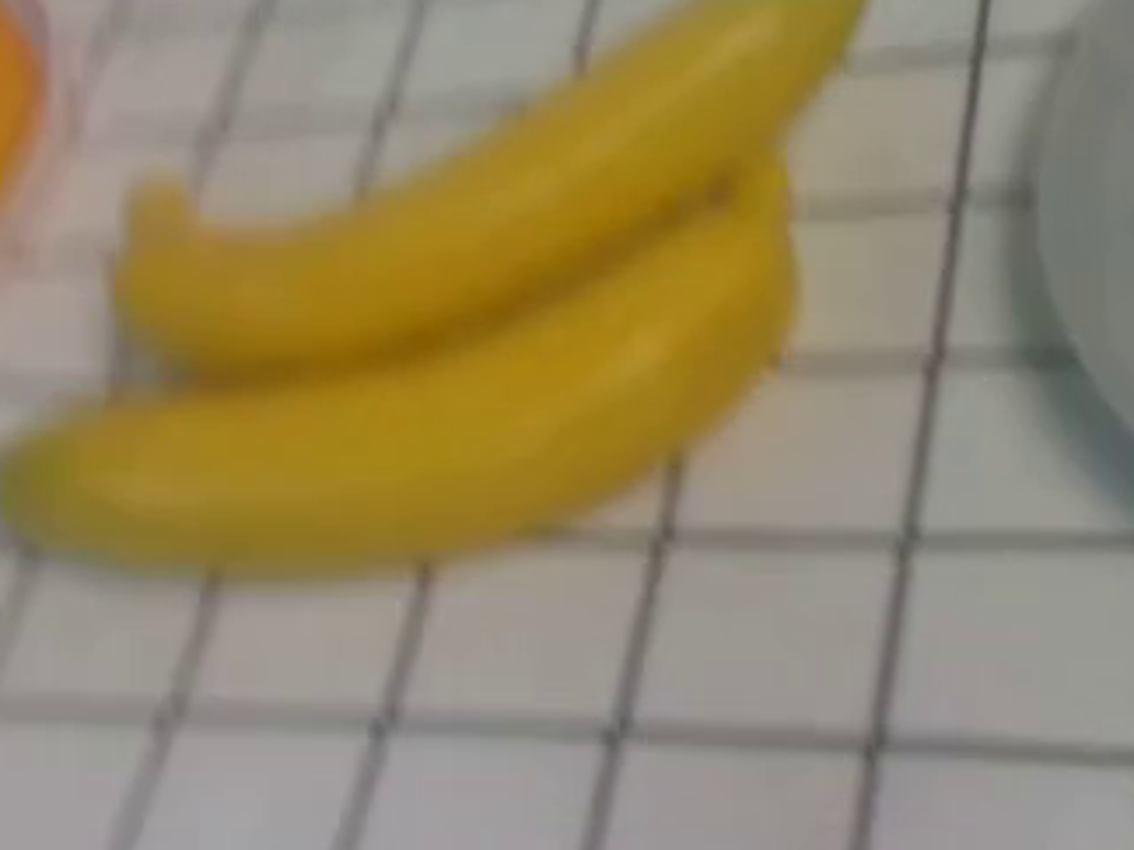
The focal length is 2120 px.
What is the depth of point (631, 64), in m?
0.420
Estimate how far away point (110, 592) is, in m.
0.444
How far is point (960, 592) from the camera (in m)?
0.374
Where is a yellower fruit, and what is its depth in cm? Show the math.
Position in the image: (460, 449)
Opposite edges: (78, 552), (793, 295)
Span in pixels = sqrt((793 - 78)**2 + (552 - 295)**2) = 760 px
Actual span ~ 15.3 cm
Distance = focal length * actual span / span in pixels = 2120 * 15.3 / 760 = 42.7 cm
